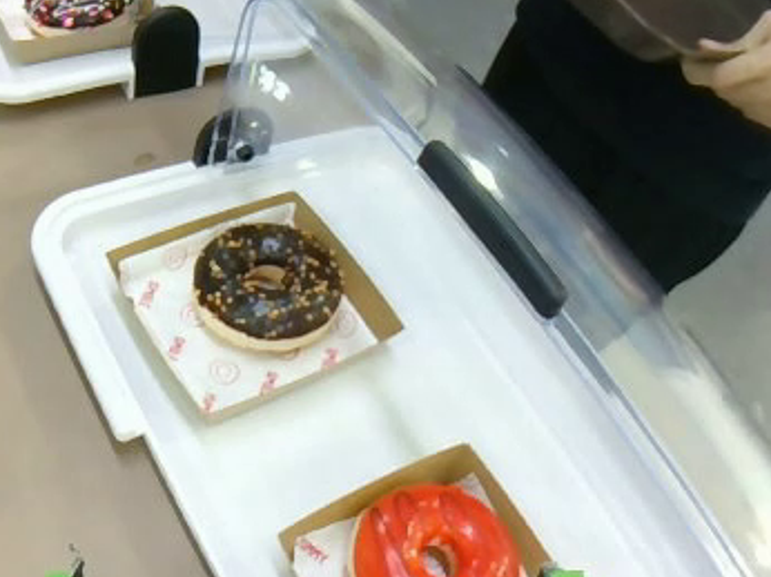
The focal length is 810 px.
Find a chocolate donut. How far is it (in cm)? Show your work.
Position in the image: (266, 279)
Endpoints: (194, 287), (342, 287)
Size in the image = 342 − 194 = 148 px
Physical size ≈ 9.0 cm
Depth = focal length × physical size ÷ size in the image = 810 × 9.0 ÷ 148 = 49.3 cm
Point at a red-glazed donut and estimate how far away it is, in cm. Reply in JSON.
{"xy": [415, 526], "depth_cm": 41.1}
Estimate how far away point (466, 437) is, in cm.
49.3
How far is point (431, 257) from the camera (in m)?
0.565
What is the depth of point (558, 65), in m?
0.735
